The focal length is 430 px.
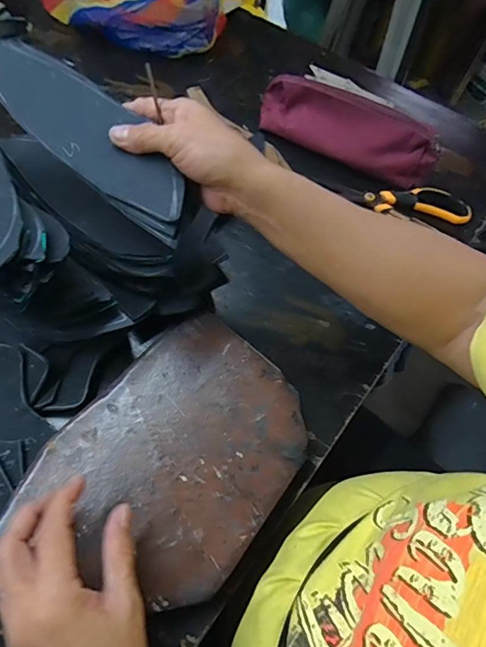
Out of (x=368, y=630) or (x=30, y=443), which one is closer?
(x=368, y=630)

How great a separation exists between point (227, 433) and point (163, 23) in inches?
24.65

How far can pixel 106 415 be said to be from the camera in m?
0.367

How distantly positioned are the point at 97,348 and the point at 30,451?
0.105m

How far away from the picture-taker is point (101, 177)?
12.91 inches

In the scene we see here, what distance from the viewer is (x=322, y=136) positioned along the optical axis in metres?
0.541

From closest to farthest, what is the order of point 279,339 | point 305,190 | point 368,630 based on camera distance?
point 368,630 < point 305,190 < point 279,339

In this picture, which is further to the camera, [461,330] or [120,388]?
[120,388]

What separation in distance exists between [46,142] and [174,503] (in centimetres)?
30.9

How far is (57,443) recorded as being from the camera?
1.150 feet

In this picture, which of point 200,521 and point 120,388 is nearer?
point 200,521

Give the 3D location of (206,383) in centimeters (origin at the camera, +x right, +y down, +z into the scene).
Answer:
(-3.5, 5.5, 39.1)

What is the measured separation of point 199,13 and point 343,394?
1.956 feet

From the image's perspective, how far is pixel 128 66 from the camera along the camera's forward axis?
0.633 meters

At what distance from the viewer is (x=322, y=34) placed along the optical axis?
1.787m

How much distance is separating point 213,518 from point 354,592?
112 millimetres

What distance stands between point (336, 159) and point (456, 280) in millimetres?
296

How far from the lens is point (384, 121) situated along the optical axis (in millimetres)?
518

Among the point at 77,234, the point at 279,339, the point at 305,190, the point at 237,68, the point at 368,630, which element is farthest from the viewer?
the point at 237,68

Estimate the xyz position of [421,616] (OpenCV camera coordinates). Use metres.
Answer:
(0.090, 0.149, 0.226)

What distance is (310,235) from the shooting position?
333mm

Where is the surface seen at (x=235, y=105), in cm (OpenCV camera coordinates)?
(-1.1, -31.3, 60.5)

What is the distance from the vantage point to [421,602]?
22.9cm
